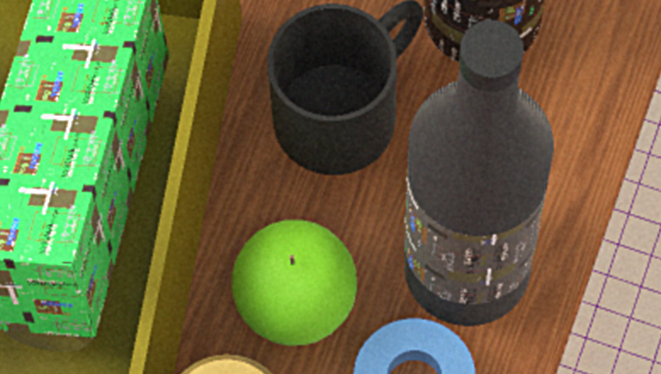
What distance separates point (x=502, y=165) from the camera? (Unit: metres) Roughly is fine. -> Around 1.1 metres.
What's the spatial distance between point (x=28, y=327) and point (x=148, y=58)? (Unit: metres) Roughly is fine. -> Close to 0.2 metres.
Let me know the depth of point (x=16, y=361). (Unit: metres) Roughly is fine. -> Depth: 1.3 metres.
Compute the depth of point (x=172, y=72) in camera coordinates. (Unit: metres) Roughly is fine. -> Maybe 1.4 metres.
